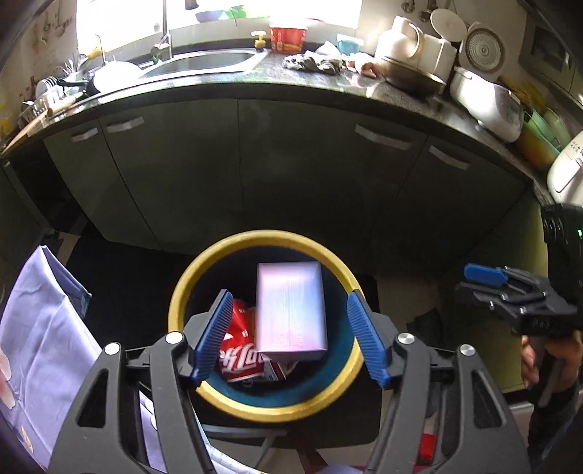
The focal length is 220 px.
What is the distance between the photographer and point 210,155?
0.482 metres

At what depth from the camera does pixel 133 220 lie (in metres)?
0.729

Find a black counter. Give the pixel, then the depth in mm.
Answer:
(321, 85), 343 mm

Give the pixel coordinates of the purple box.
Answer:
(290, 306)

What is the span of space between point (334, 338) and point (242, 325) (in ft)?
0.416

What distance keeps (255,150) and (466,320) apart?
1109mm

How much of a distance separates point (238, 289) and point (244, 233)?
91 mm

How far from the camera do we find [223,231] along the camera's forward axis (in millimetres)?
742

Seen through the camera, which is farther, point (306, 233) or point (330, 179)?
point (306, 233)

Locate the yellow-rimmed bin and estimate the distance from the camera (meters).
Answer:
[204,276], 0.269 meters

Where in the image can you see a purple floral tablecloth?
(43, 328)

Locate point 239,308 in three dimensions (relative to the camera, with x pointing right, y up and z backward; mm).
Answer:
(-68, -94, -291)

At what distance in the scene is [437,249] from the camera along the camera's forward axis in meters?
0.741

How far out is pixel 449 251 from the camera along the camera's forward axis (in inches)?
29.16

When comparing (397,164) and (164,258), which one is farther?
(164,258)

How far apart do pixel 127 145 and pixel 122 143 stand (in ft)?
0.055

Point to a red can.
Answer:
(240, 357)

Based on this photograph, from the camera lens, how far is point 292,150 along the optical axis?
18.16 inches

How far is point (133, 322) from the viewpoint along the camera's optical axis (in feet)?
2.451

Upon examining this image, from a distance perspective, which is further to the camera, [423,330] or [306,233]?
[423,330]

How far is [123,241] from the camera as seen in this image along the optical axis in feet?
2.888

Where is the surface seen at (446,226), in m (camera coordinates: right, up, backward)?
(0.529, 0.041, -0.622)
